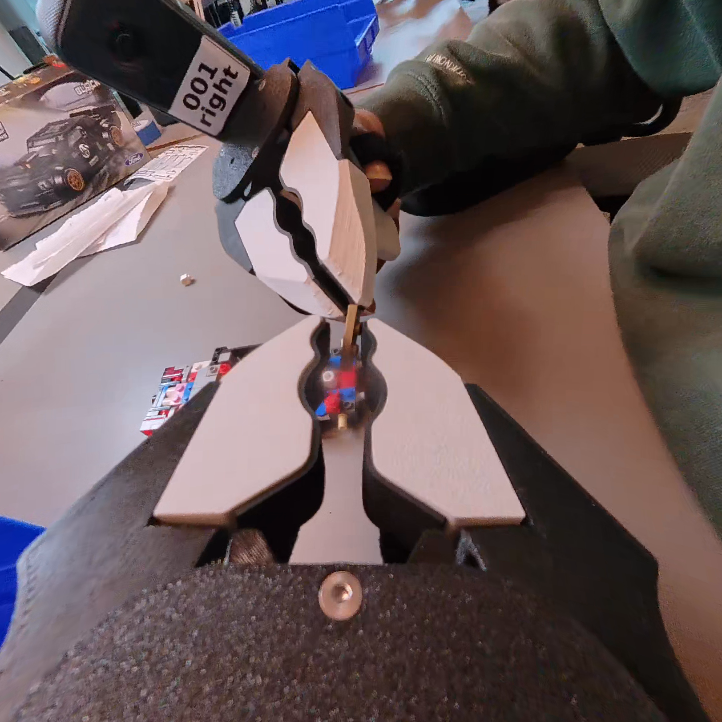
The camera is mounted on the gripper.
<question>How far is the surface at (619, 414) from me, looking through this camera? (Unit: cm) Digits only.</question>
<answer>18.3</answer>
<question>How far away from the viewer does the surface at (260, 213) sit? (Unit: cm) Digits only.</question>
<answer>16.3</answer>
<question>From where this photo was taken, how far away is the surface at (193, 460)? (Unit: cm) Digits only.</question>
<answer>7.2</answer>
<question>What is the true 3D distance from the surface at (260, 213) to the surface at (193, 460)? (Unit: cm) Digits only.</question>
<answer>12.9</answer>
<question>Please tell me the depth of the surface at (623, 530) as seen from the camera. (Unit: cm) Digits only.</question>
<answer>6.6</answer>
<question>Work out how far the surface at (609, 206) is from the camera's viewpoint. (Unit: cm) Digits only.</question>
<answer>30.7</answer>
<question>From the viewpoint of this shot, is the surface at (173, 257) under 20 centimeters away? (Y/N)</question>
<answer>N</answer>
